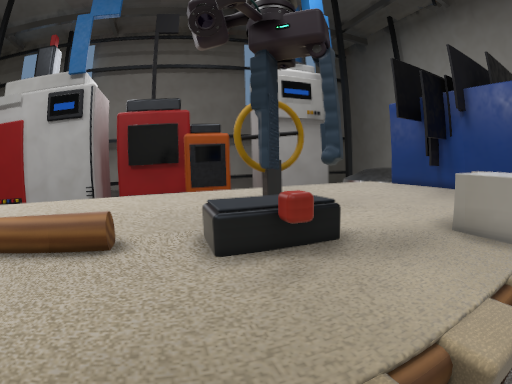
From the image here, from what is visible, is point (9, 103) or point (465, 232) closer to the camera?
point (465, 232)

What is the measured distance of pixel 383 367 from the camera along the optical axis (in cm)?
11.1

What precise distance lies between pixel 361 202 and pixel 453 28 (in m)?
5.86

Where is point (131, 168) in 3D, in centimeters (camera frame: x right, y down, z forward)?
(-168.1, -31.7, 332.6)

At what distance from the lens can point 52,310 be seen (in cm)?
15.9

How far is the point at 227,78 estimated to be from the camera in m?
6.47

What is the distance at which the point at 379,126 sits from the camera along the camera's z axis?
6.36m

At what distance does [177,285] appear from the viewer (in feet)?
0.75

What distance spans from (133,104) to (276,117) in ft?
12.01

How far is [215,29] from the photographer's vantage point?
27.3 cm

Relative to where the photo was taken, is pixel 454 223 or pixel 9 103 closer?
pixel 454 223

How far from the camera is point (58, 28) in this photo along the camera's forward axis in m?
4.30

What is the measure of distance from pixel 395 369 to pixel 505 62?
18.422 ft

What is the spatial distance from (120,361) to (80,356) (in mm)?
28

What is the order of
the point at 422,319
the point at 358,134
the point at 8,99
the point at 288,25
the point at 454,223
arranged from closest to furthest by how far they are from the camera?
the point at 422,319 < the point at 288,25 < the point at 454,223 < the point at 8,99 < the point at 358,134

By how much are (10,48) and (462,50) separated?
10770mm

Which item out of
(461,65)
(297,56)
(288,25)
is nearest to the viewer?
(288,25)

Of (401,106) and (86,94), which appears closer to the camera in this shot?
(401,106)

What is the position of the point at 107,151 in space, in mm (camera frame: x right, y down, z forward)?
(-2357, -643, 3751)

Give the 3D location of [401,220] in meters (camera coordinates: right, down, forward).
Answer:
(0.272, 0.053, 0.445)

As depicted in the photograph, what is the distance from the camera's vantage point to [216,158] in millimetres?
3609

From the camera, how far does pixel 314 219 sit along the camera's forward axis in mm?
345

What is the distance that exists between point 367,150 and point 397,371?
24.785 ft
